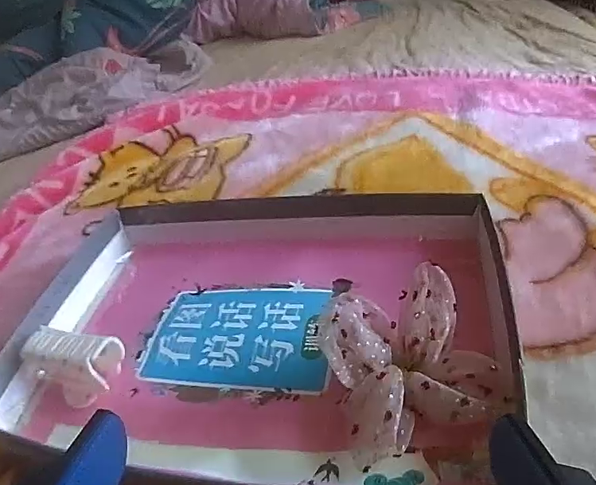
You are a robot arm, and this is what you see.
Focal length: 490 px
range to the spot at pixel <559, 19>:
1.01 m
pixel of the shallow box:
<503, 288>
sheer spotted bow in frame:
Yes
